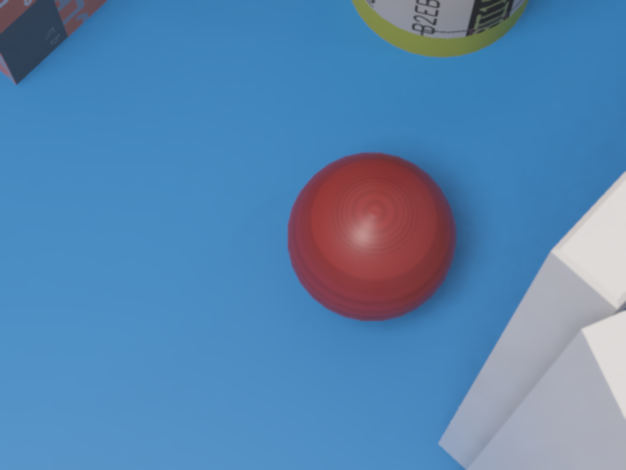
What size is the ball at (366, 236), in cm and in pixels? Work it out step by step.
Physical size: about 4.9 cm
Edges: (288, 236), (456, 236)
Size in the image = 456 - 288 = 168 px
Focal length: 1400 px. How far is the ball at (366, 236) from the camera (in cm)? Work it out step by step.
Distance from the camera = focal length * physical size / size in the image = 1400 * 4.9 / 168 = 40.8 cm
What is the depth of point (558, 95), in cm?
46.1
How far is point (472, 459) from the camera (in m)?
0.403
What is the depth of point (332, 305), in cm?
41.0
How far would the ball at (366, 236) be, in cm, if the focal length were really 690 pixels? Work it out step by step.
Distance from the camera = focal length * physical size / size in the image = 690 * 4.9 / 168 = 20.1 cm
